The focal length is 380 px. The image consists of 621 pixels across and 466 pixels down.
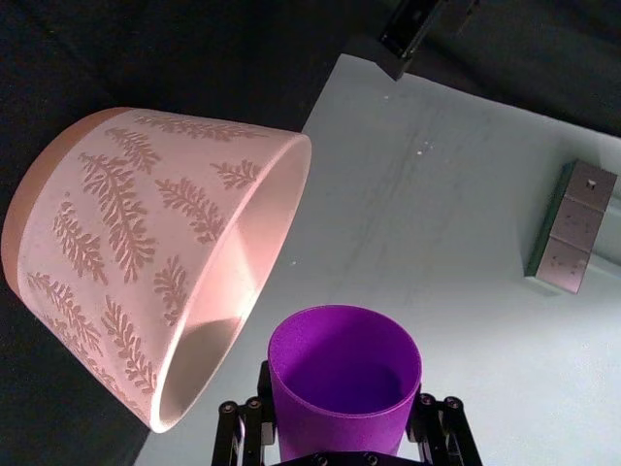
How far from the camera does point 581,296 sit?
2.473 feet

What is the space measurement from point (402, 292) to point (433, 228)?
5.77 inches

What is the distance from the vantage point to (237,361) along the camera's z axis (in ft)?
2.44

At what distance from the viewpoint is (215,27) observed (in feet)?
0.67

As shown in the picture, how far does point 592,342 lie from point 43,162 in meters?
0.92

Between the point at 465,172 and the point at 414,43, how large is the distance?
0.63m

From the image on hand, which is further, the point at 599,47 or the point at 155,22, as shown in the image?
the point at 599,47

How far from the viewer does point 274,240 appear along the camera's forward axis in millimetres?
231

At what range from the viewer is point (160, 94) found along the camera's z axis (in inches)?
7.17

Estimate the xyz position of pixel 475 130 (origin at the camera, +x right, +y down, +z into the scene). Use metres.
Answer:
(0.356, -0.221, 0.815)

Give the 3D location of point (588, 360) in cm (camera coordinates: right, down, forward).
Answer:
(54.1, 24.6, 73.4)

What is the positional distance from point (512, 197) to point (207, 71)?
0.75 m

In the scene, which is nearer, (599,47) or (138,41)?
(138,41)

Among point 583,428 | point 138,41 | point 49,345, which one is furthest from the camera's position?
point 583,428

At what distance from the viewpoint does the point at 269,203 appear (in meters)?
0.22

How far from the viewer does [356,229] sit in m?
0.78

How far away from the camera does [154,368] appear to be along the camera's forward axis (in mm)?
108

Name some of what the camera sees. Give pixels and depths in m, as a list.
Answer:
- cup (341, 373): 0.161 m
